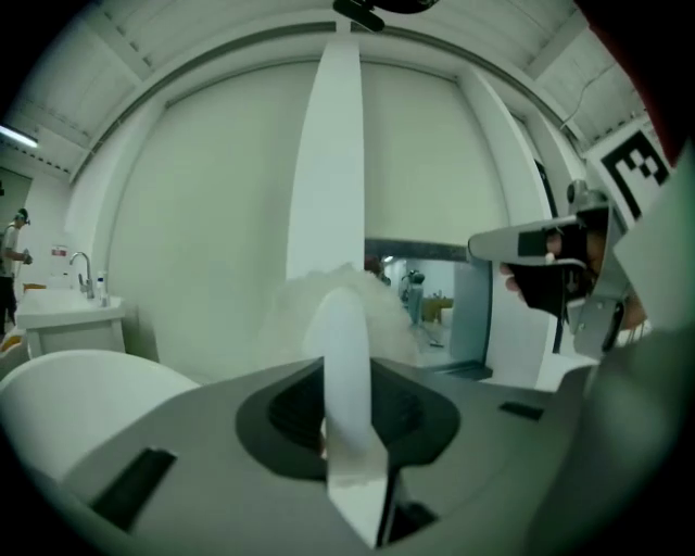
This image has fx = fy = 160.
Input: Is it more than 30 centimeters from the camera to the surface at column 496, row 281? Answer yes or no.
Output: Yes.
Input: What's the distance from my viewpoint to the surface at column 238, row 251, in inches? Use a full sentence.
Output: The distance from the camera to the surface at column 238, row 251 is 22.3 inches.
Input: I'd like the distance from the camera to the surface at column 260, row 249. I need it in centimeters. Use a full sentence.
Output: Relative to the camera, the surface at column 260, row 249 sits at a depth of 57.0 centimeters.
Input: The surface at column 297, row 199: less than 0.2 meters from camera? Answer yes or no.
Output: No.
